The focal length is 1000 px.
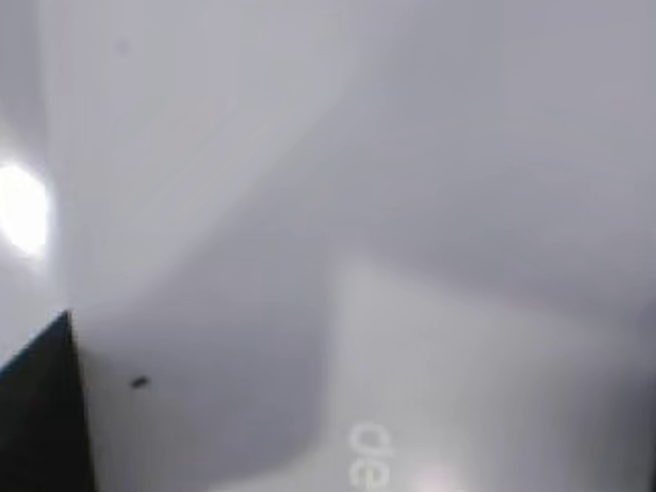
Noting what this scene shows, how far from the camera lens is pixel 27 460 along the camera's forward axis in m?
0.090

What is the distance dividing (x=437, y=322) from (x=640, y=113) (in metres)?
0.029

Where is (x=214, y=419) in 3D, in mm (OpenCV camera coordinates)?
(-12, 18, 108)

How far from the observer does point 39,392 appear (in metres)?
0.097

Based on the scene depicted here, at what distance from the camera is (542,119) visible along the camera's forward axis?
0.091m

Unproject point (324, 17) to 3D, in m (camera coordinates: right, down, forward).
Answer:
(0.000, -0.020, 0.088)

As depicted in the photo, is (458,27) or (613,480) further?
(613,480)

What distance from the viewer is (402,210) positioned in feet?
0.315

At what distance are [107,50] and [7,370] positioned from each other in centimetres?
3.4

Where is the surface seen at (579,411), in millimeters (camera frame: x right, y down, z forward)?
(26, 17, 104)

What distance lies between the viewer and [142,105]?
94 millimetres

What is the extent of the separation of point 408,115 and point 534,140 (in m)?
0.012

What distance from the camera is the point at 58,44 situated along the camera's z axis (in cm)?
9.3

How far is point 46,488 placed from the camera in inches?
3.74

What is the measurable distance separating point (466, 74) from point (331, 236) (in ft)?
0.068

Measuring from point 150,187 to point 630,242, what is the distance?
0.152 ft

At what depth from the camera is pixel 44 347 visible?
106 mm

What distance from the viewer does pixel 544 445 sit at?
0.107 metres

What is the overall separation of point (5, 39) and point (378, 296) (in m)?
0.064
